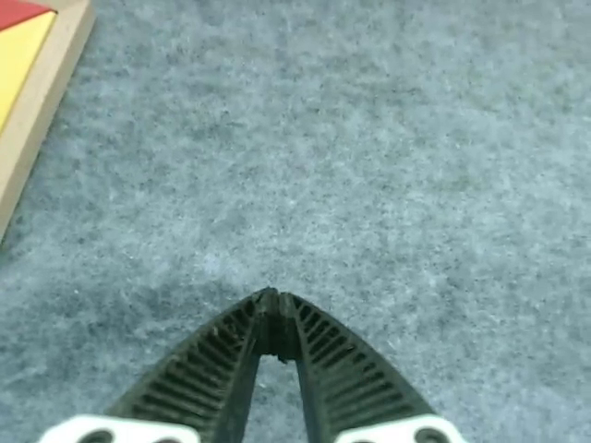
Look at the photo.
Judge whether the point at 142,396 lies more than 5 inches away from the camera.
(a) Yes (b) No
b
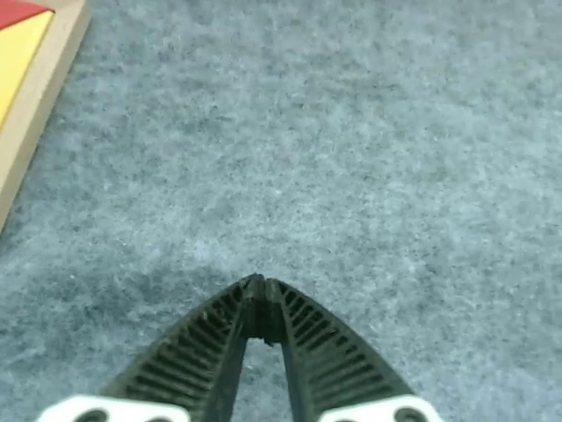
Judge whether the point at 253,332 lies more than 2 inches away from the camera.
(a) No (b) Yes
b
